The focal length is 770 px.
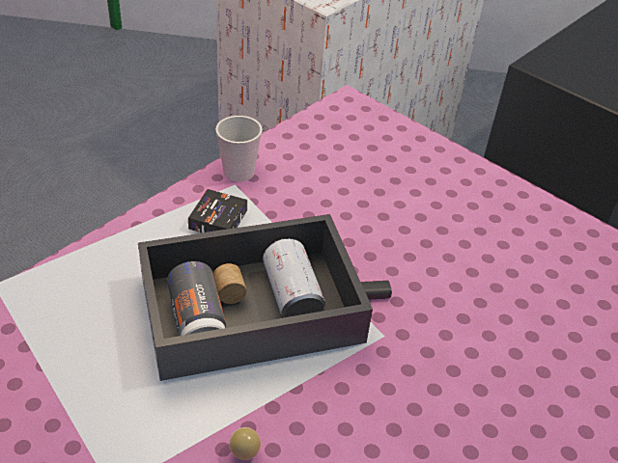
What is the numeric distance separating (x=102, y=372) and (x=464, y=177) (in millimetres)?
731

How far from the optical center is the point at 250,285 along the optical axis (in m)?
1.188

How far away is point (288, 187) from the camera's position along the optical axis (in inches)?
53.74

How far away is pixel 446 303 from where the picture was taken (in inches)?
46.88

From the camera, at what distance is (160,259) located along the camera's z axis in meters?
1.159

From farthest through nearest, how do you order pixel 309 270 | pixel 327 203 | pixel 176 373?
pixel 327 203
pixel 309 270
pixel 176 373

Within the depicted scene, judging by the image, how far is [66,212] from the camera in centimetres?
262.4

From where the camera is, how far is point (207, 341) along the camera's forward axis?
1.022 m

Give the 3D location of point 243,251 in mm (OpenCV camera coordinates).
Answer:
(-101, 31, 1196)

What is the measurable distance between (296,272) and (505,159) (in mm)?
1639

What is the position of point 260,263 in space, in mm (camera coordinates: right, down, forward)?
(-77, 51, 1222)

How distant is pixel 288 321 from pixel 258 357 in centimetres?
7.5

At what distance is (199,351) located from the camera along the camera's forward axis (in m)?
1.032

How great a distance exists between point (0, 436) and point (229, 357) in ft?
1.024

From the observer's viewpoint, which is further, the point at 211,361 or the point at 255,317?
the point at 255,317

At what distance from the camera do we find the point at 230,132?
1362 mm

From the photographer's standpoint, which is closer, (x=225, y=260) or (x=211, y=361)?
(x=211, y=361)
